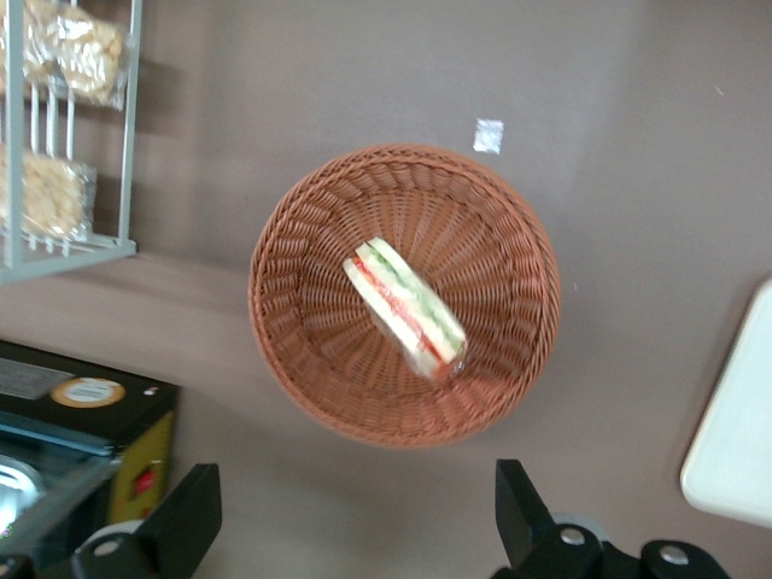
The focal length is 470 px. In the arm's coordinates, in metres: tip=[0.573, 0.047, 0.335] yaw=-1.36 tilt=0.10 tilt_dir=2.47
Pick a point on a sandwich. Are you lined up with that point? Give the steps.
Sandwich: pixel (408, 309)
Going straight down, the gripper lands at: (395, 289)
Offset right in the picture ≈ 0.011 m
Offset up in the picture ≈ -0.015 m
Picture right, in the arm's axes = (cos(yaw), sin(yaw)) = (cos(-1.36), sin(-1.36)) = (0.209, -0.978)
Picture up, in the arm's axes = (-sin(yaw), cos(yaw)) = (0.978, 0.209)
Move = offset right · picture right + offset up · picture up = 0.011 · (0.209, -0.978) + (-0.015) · (0.978, 0.209) = (-0.012, -0.014) m
Target = tip + move = (0.573, 0.047) + (-0.012, -0.014) = (0.561, 0.033) m
Length of the move = √((-0.012)² + (-0.014)²) = 0.018 m
Lined up (within 0.02 m)? 0.018 < 0.02, so yes
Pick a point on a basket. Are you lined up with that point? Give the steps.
Basket: pixel (296, 361)
Going straight down, the gripper lands at: (395, 289)
Offset right in the picture ≈ -0.107 m
Offset up in the picture ≈ -0.085 m
Picture right, in the arm's axes = (cos(yaw), sin(yaw)) = (cos(-1.36), sin(-1.36)) = (0.209, -0.978)
Picture up, in the arm's axes = (-sin(yaw), cos(yaw)) = (0.978, 0.209)
Move = offset right · picture right + offset up · picture up = -0.107 · (0.209, -0.978) + (-0.085) · (0.978, 0.209) = (-0.105, 0.087) m
Target = tip + move = (0.573, 0.047) + (-0.105, 0.087) = (0.468, 0.134) m
Length of the move = √((-0.105)² + 0.087²) = 0.136 m
Lined up (within 0.02 m)? 0.136 ≥ 0.02, so no
